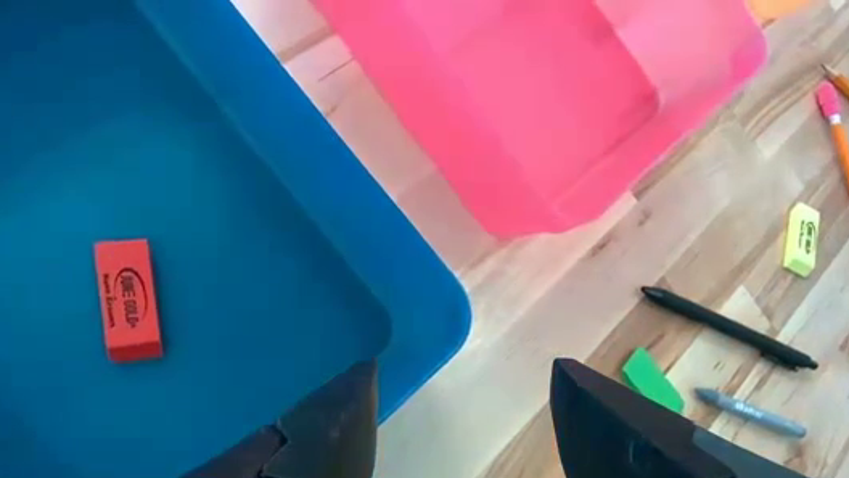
The alignment correction needed for the blue bin @ (x=256, y=192) in the end effector's frame is 9.1 cm to the left and 1.7 cm up.
With respect to the gripper tips, the lateral displacement of the red eraser @ (x=126, y=298) is 13.5 cm to the left.
The lateral correction needed for the pink bin @ (x=534, y=97) is to the right.
Centering the tool tip on the green eraser @ (x=652, y=382) calls for a sideways translation of 12.0 cm to the right.
In the photo, the black pen @ (x=729, y=327) is found to the right of the gripper.
